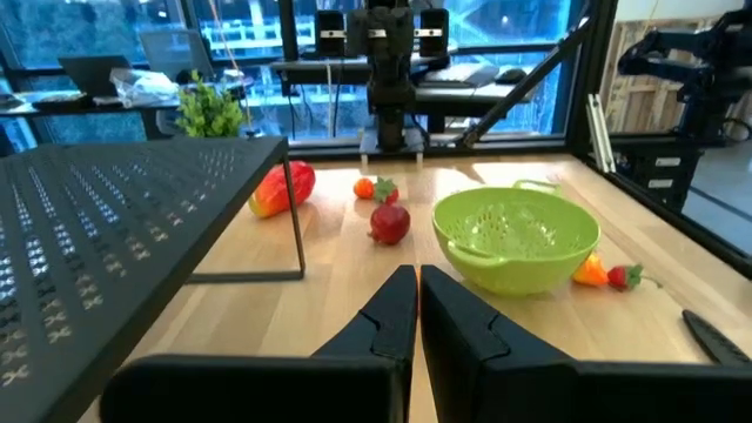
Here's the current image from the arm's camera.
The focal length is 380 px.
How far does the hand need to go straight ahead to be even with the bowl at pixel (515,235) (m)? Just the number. 0.264
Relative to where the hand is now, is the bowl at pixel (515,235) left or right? right
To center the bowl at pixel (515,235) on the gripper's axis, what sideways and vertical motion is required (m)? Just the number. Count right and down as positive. (0.129, 0.097)
